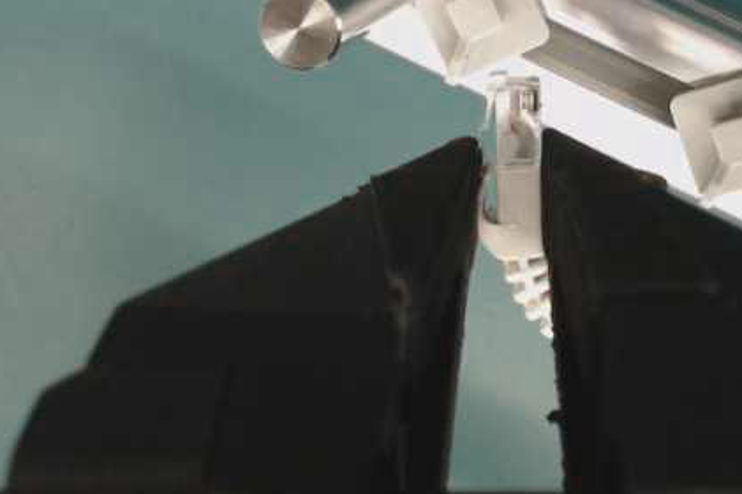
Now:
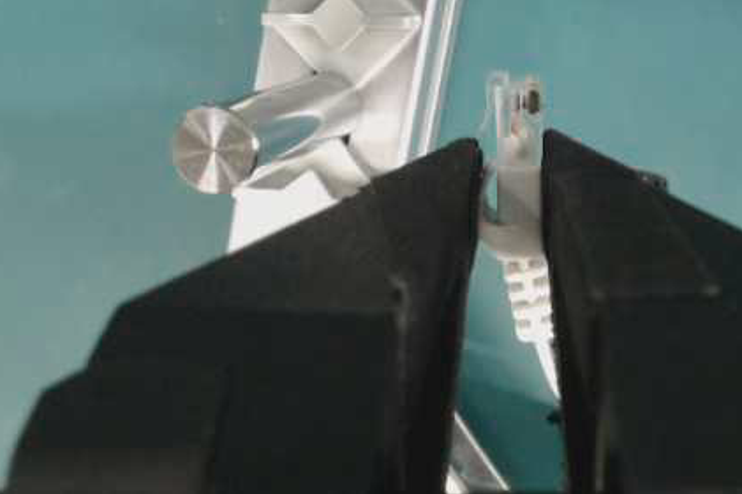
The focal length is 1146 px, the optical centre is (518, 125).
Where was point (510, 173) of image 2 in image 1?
moved
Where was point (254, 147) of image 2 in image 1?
moved
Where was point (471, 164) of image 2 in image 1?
on the gripper
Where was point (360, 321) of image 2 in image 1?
on the gripper
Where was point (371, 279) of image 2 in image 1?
on the gripper
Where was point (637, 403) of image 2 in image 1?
on the gripper
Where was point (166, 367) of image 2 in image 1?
on the gripper
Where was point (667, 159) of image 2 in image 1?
out of view
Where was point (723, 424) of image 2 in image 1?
on the gripper
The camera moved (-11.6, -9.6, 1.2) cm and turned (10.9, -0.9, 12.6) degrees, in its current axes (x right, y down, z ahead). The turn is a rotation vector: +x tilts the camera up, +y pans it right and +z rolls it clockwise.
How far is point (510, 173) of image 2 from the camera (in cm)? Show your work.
Match in image 1: it moved, so can't triangulate
Depth ≈ 15.3 cm
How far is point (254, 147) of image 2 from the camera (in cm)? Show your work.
Match in image 1: it moved, so can't triangulate
Depth ≈ 15.0 cm
